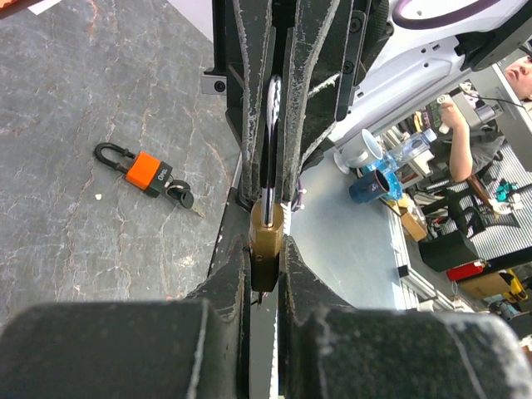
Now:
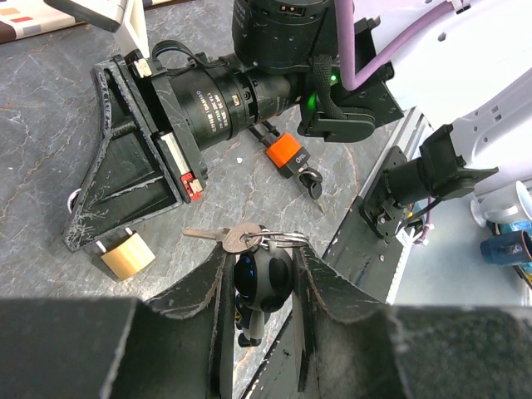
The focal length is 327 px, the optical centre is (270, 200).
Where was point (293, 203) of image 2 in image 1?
[169, 218]
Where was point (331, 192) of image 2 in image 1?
[204, 193]
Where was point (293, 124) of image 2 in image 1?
[147, 138]
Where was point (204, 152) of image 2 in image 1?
[55, 202]
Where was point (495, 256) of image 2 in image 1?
[361, 196]
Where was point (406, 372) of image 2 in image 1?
on the gripper
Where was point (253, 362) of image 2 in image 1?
hidden
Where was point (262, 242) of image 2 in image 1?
moved
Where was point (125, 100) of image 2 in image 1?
out of view
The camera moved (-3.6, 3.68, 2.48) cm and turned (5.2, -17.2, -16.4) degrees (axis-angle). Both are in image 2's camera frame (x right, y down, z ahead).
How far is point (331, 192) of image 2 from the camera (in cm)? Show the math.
Match in image 1: (204, 193)
Lens distortion: small
With the camera's turn undone = (204, 193) rotated by (-5.2, 17.2, 16.4) degrees = (302, 218)
Disparity in x = 302 - 331 = -29 px
Pixels from centre = 302 - 270 = 32 px
Depth = (focal length * move right - pixels from centre * move ahead) / disparity = (327 * (-3.6) - 32 * 2.48) / (-29) = (-1177.2 - 79.36) / (-29) = -1256.56 / (-29) = 43.3 cm
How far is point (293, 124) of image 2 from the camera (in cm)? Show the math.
Match in image 1: (147, 138)
Lens distortion: small
With the camera's turn undone = (147, 138) rotated by (-5.2, 17.2, 16.4) degrees = (267, 154)
Disparity in y = 154 - 124 = 30 px
Pixels from centre = 154 - 200 = -46 px
Depth = (focal length * move down - pixels from centre * move ahead) / disparity = (327 * 3.68 - (-46) * 2.48) / 30 = (1203.36 - (-114.08)) / 30 = 1317.44 / 30 = 43.9 cm
